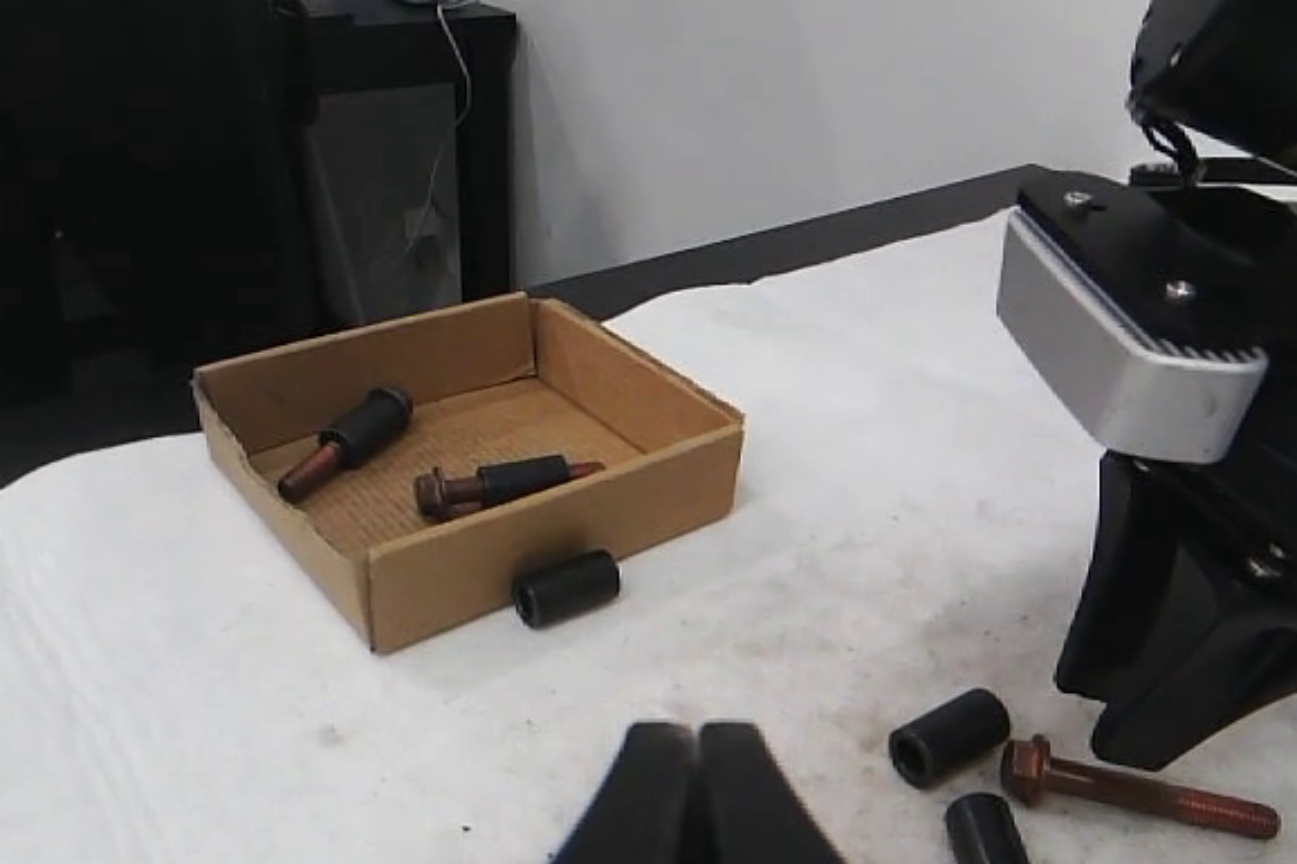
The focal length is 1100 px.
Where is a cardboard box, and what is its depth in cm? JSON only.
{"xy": [512, 375], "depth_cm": 51.9}
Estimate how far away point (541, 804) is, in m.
0.309
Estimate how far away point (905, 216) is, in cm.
76.5
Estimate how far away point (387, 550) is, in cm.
34.2
